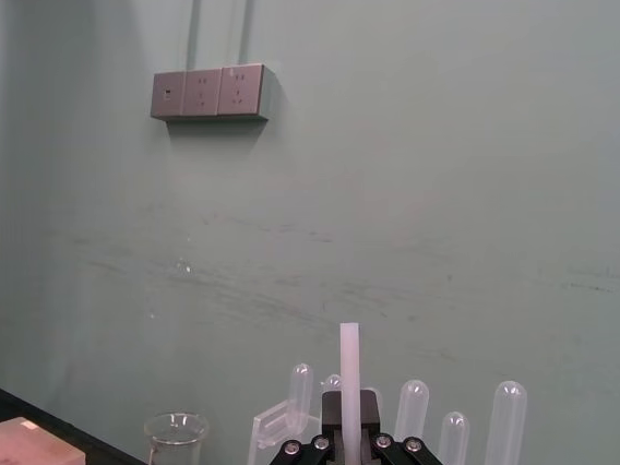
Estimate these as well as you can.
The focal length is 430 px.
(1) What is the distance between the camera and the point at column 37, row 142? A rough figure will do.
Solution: Depth: 113 centimeters.
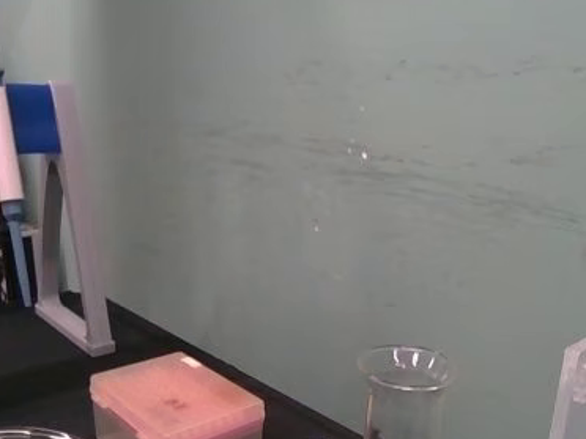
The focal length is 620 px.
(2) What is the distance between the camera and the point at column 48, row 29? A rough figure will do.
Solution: Depth: 155 centimeters.
